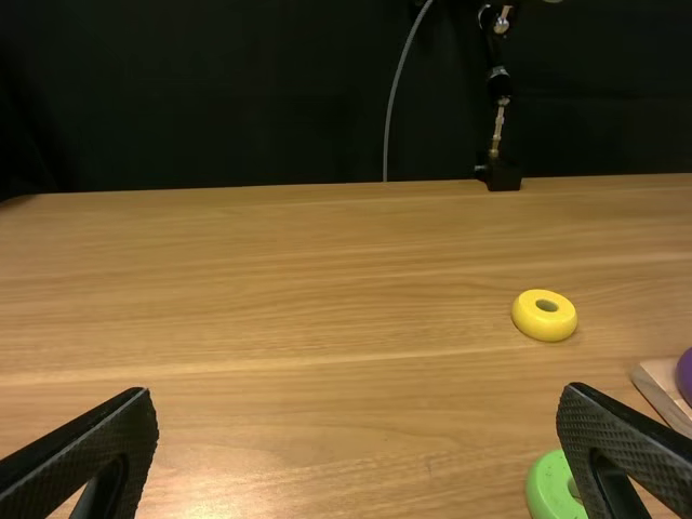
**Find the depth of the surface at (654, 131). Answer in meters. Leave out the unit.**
0.717

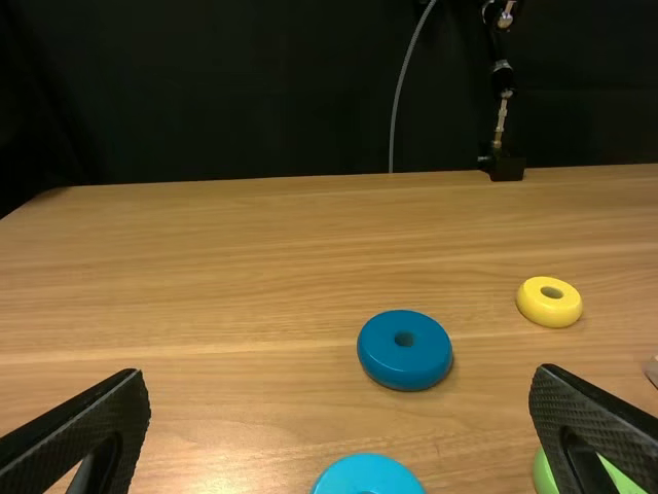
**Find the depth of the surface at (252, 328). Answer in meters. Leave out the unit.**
0.326

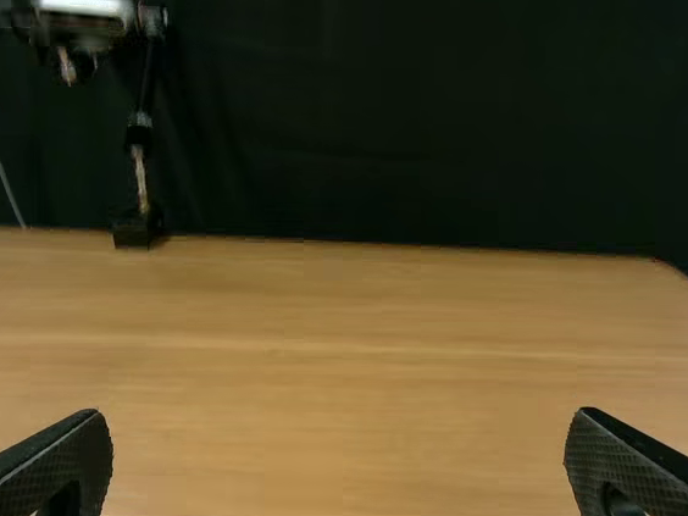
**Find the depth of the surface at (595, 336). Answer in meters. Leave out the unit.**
0.472

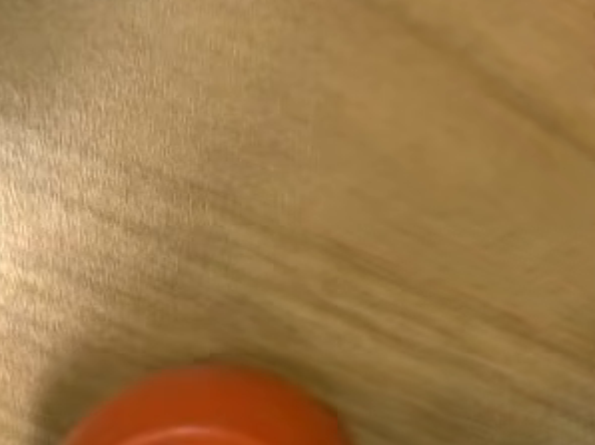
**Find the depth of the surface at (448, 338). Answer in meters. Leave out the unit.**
0.110

